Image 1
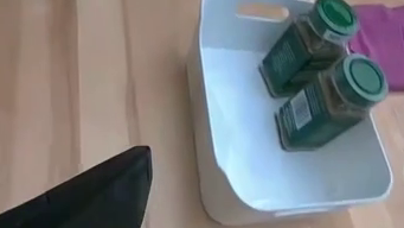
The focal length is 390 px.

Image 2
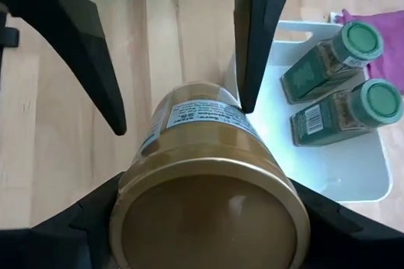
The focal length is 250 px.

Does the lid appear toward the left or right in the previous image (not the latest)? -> right
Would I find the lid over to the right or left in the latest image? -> right
